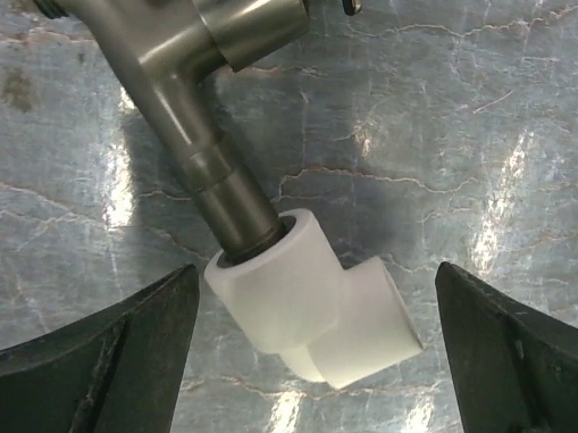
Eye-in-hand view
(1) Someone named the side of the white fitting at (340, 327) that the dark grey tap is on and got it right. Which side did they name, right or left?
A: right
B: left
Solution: B
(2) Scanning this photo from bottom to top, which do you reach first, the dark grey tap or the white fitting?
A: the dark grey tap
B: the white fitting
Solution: B
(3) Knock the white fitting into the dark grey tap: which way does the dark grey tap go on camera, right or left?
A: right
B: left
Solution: B
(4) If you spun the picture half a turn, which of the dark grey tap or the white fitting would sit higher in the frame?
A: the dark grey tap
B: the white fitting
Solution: B
